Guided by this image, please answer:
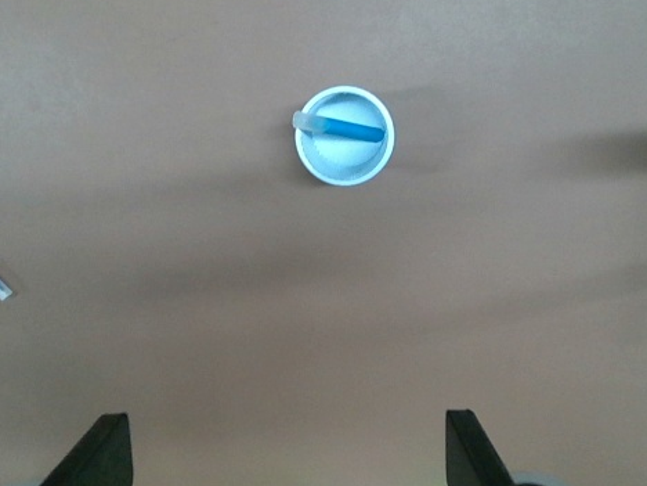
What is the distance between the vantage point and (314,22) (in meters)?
0.548

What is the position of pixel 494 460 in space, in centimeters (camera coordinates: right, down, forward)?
(3.8, 4.9, 12.1)

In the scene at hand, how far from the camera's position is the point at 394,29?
1.782ft

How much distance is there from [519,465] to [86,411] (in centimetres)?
56.5

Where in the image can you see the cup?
(346, 168)

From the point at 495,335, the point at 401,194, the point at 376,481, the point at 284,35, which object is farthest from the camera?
the point at 376,481

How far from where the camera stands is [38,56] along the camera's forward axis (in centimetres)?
58.2

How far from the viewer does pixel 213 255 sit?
63.2cm

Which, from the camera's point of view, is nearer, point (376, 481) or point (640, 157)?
point (640, 157)

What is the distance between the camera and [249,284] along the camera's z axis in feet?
2.097

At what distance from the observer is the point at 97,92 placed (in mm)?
588

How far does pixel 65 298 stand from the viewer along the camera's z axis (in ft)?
2.187

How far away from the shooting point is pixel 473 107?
55.9 cm

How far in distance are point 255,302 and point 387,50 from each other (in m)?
0.324

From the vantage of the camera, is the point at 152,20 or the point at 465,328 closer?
the point at 152,20

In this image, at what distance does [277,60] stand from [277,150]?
9.6cm

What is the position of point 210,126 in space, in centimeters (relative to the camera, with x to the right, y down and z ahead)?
(-12.5, -12.9, 58.9)

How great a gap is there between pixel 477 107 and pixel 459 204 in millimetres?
106
